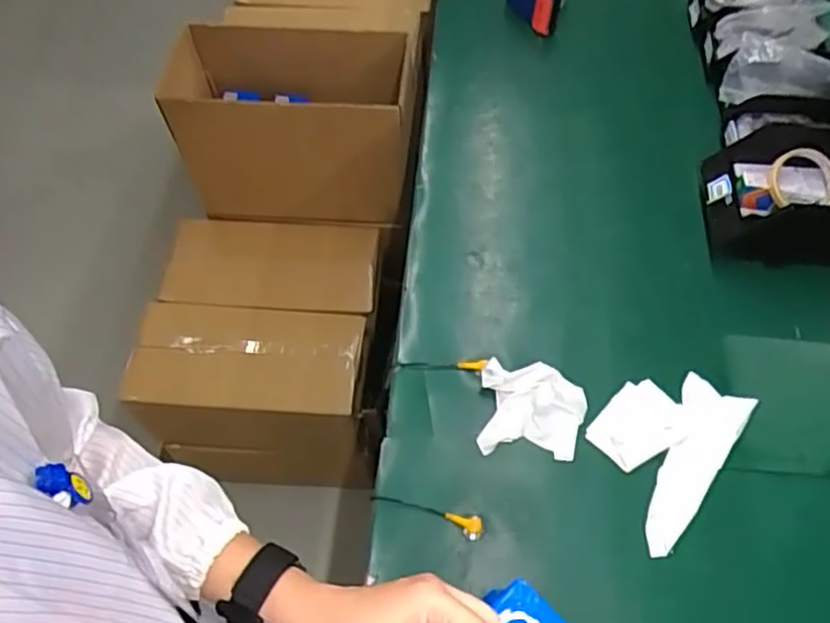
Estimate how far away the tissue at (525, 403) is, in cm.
79.2
